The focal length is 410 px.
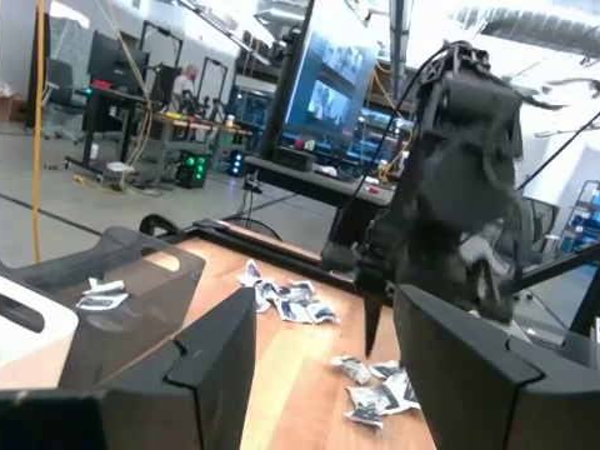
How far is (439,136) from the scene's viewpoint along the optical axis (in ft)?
1.11

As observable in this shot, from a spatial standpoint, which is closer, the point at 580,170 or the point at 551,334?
the point at 551,334

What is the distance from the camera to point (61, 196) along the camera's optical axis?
11.664 ft

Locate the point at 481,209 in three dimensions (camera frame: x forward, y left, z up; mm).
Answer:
(296, -131, 11)

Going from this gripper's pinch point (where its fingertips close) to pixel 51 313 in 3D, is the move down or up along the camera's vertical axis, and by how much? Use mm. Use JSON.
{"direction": "down", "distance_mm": 48}

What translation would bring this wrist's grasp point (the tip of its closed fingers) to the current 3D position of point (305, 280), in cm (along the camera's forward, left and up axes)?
(62.0, -0.3, -8.0)

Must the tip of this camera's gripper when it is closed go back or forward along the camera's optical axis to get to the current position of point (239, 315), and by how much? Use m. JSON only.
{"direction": "back", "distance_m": 0.024}

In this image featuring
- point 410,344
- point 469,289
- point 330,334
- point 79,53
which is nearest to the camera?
point 410,344

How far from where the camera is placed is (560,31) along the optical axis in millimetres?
4323

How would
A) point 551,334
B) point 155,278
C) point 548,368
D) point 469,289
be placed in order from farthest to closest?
point 551,334, point 155,278, point 469,289, point 548,368

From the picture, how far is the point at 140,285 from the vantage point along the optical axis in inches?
20.16

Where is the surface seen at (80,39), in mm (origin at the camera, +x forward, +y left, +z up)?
(4448, 2465, 2086)

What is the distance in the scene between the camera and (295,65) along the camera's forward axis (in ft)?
3.77

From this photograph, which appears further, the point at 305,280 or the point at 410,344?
the point at 305,280

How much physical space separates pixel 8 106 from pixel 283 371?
22.068 ft

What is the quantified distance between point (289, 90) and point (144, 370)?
3.852 feet

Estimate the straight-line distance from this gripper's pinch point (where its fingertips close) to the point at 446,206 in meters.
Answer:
0.21

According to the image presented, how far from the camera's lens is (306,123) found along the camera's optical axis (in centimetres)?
130.3

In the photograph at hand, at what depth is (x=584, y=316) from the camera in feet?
2.48

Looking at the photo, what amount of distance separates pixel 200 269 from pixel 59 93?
16.982 feet

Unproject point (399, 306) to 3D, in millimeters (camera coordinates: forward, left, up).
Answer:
(104, -25, -21)

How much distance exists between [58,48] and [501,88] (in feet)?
17.78

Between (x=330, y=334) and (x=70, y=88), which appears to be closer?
(x=330, y=334)

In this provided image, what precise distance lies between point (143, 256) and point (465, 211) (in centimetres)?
40.1

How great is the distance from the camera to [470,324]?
80 mm

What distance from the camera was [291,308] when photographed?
24.12 inches

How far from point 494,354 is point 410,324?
0.03 metres
